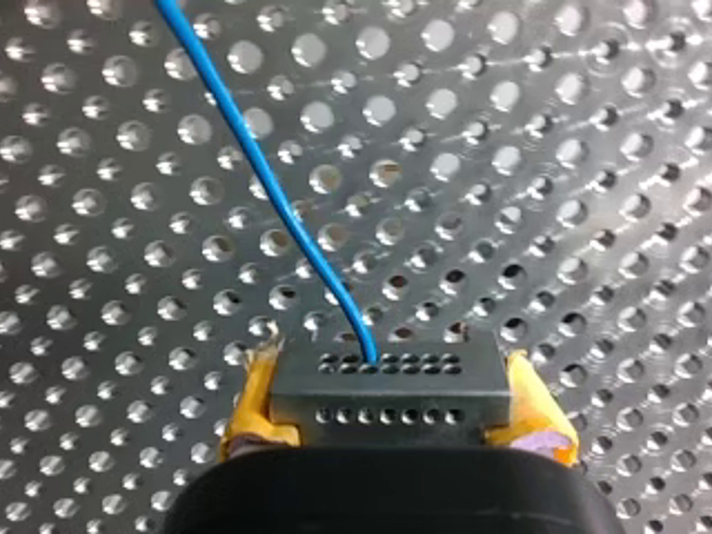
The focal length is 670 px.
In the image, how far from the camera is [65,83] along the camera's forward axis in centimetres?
21.9

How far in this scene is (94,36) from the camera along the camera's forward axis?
0.700 ft

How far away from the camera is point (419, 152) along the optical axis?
0.715 feet

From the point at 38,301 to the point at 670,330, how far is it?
22.4 centimetres

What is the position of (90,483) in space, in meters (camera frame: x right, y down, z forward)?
(-0.106, 0.086, 0.269)

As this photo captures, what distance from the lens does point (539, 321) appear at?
0.23 m

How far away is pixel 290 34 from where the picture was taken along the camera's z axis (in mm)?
209

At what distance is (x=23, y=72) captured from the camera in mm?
218

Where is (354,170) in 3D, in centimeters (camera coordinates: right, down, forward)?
(0.0, -3.2, 22.1)

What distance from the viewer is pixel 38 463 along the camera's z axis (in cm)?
26.4

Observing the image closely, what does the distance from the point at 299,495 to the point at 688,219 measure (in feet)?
0.62

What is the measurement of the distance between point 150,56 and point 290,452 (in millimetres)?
167

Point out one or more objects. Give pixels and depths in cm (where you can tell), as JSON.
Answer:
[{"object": "blue cable", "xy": [261, 179]}, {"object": "grey connector", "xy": [392, 386], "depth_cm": 11.5}]

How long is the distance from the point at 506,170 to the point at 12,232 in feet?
0.55

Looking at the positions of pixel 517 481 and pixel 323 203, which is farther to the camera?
pixel 323 203

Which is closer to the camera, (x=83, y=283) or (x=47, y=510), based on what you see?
(x=83, y=283)

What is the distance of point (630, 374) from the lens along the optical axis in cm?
24.0

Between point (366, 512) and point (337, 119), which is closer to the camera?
point (366, 512)
